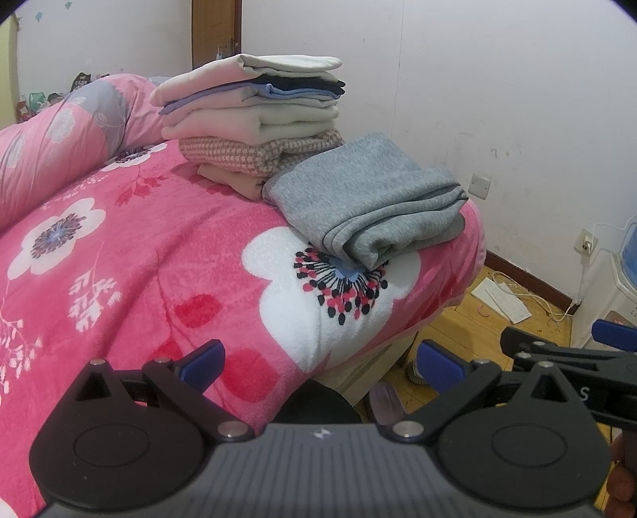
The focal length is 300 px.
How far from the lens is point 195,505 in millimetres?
35

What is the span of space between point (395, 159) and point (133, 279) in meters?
0.411

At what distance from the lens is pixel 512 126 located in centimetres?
82.7

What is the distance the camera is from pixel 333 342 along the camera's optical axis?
291 mm

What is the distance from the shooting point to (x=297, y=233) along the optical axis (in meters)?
0.380

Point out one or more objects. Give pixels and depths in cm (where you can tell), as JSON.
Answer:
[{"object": "pink floral blanket", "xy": [167, 255], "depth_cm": 33.6}, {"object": "rolled pink quilt", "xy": [60, 148]}]

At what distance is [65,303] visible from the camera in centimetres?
26.4

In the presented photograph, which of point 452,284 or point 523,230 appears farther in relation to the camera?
point 523,230

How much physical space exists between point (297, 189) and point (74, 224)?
440 mm

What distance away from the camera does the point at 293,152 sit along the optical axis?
45.7cm

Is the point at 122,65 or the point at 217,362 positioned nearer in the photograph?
the point at 217,362

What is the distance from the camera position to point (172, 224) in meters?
0.410

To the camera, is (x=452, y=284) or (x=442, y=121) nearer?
(x=452, y=284)

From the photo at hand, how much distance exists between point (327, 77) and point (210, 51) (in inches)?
79.08

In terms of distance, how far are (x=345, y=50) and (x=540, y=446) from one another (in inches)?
59.94

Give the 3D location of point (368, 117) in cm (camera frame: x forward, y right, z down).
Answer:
(122.5, 21.9, -72.5)

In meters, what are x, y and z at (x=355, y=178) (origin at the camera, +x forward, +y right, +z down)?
(0.400, 0.048, -0.135)

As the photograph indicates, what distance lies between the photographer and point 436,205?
0.365 metres
